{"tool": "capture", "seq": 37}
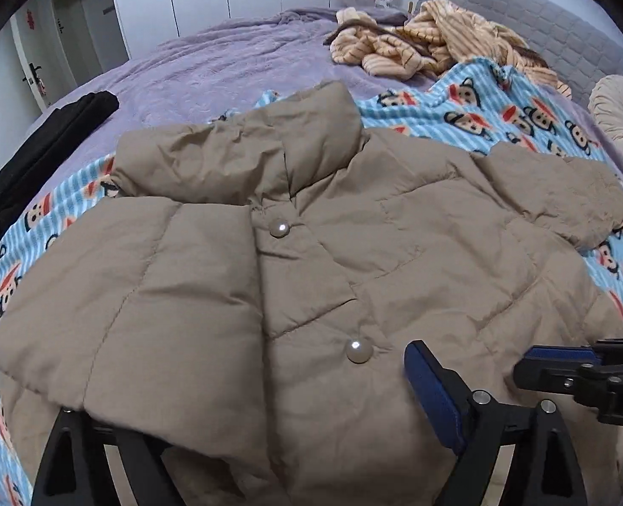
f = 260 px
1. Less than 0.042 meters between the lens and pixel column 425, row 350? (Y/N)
N
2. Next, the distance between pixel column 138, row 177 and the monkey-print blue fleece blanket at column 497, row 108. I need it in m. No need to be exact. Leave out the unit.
0.54
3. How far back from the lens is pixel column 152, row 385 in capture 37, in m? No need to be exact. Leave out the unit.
0.07
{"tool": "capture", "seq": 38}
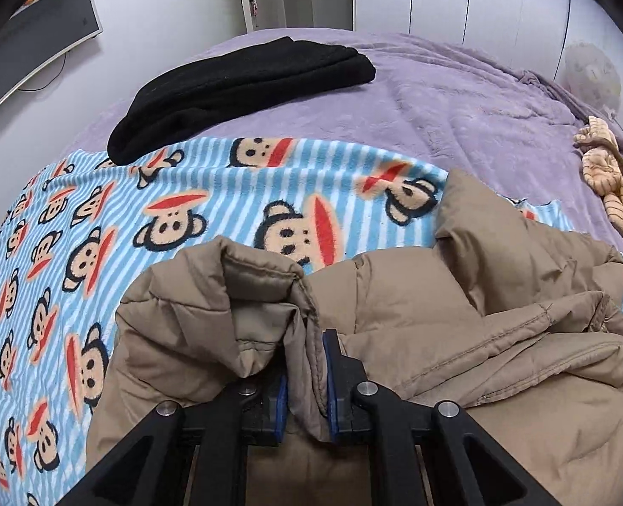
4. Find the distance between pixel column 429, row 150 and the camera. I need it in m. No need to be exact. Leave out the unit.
0.28
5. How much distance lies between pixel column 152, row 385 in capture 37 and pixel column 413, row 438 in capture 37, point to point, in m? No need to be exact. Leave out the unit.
0.12
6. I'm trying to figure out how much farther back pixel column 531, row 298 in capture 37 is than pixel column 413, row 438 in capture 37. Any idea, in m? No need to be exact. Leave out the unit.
0.05
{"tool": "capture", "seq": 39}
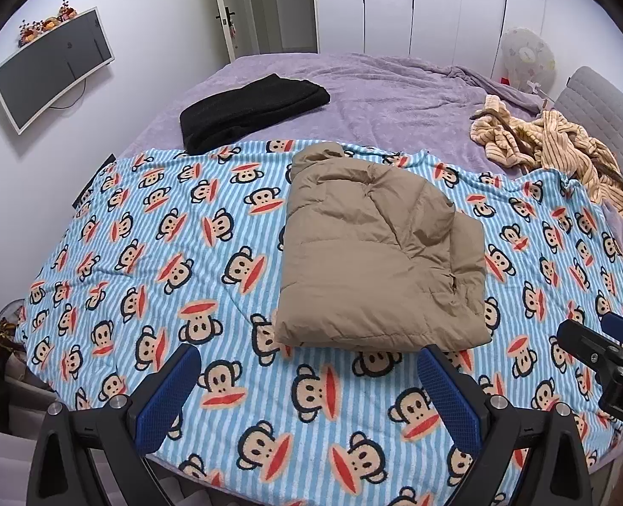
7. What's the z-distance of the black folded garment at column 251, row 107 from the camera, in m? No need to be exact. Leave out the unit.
0.67
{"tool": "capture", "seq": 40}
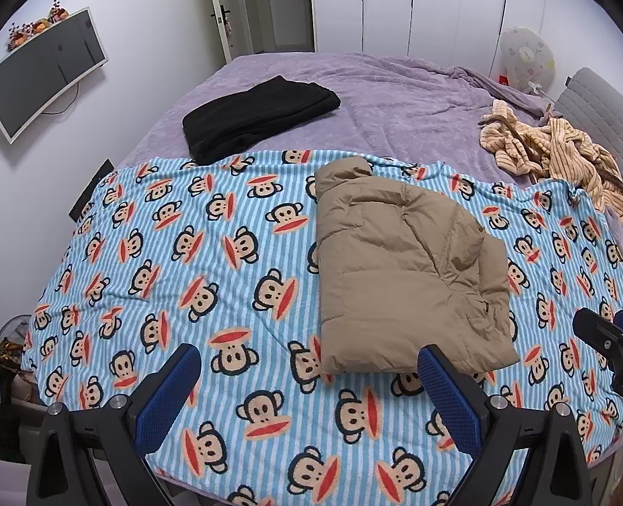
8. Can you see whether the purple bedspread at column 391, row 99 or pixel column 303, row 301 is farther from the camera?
purple bedspread at column 391, row 99
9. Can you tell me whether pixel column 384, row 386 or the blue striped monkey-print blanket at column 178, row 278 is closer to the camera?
pixel column 384, row 386
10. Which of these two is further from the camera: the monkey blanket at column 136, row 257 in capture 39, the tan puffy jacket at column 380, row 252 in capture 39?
monkey blanket
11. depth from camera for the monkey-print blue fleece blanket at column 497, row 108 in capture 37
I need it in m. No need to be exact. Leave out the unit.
0.33
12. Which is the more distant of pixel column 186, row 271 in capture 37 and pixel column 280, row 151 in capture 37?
pixel column 280, row 151 in capture 37
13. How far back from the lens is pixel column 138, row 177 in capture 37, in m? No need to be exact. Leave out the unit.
0.17
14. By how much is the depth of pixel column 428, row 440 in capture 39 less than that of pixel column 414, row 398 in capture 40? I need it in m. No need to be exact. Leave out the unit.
0.06
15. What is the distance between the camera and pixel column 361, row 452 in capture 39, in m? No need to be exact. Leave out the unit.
0.26
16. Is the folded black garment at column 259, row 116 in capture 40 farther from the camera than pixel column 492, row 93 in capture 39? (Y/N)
N
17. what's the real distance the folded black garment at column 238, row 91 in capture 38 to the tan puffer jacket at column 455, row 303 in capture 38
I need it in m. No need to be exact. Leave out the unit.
0.38
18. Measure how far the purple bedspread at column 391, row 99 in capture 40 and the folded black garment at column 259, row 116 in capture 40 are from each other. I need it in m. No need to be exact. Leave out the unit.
0.48
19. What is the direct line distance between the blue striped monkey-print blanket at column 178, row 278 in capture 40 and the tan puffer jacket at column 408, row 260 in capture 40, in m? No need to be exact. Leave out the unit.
0.39
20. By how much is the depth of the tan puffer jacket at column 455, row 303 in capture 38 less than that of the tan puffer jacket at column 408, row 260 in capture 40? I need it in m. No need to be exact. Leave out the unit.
0.20
